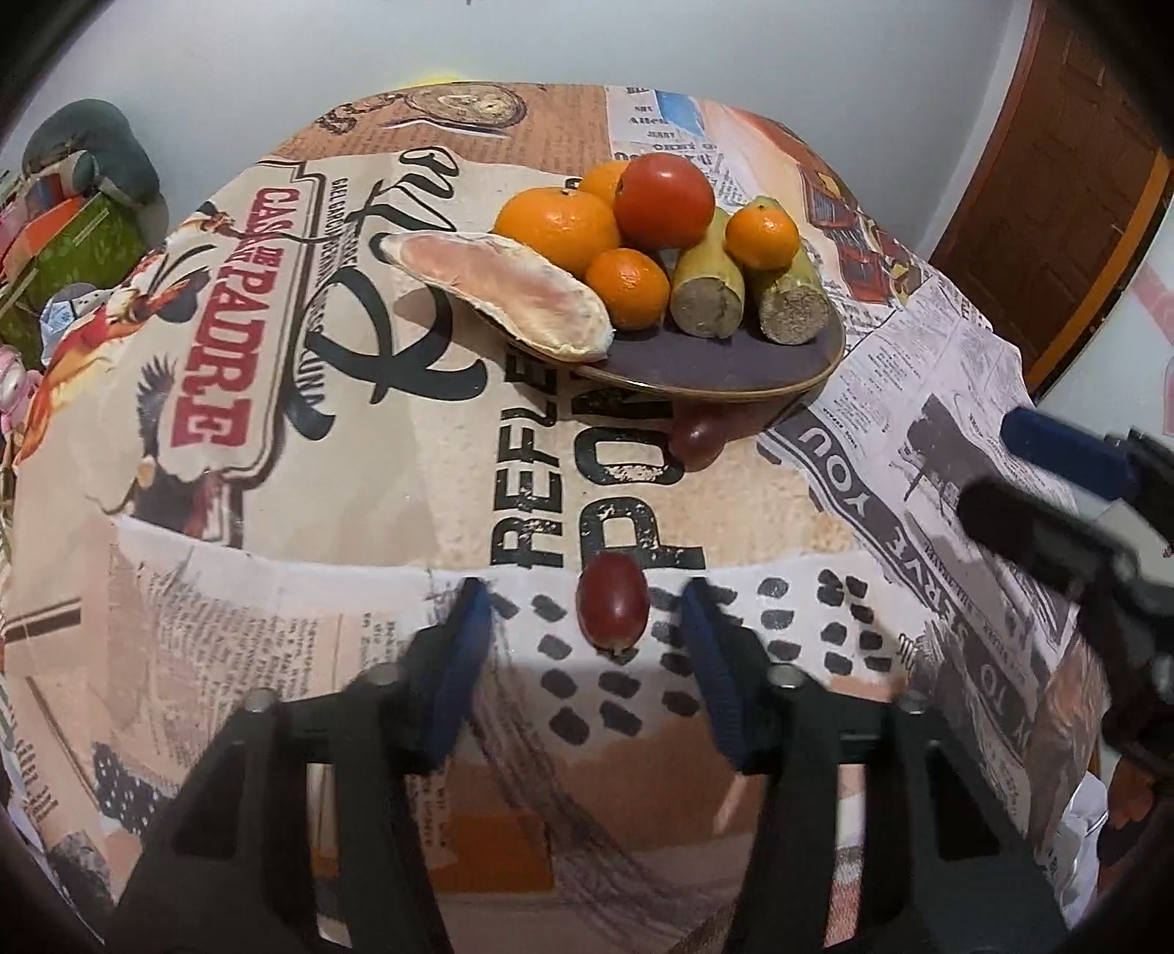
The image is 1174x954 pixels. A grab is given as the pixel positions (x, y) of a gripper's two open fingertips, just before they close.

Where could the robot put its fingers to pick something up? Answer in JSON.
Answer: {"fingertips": [[603, 525], [618, 684]]}

